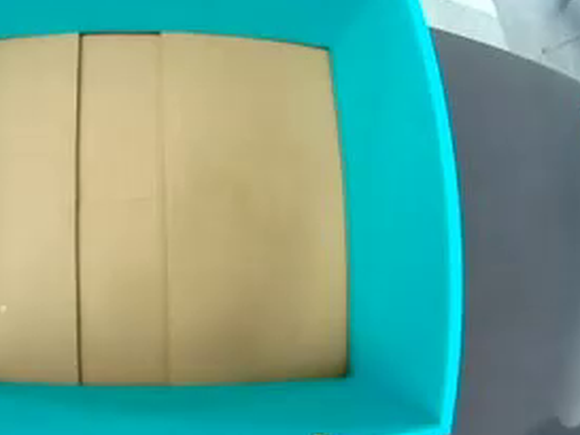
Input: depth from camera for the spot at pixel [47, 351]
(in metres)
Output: Around 0.283 metres.
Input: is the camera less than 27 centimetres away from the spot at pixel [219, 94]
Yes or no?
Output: No.
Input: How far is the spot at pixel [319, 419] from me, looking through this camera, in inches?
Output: Around 9.7 inches.
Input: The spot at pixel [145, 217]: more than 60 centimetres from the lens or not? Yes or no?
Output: No.
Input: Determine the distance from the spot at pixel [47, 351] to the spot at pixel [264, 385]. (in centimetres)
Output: Around 16.7 centimetres.
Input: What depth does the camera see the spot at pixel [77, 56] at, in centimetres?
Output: Around 31.4 centimetres.
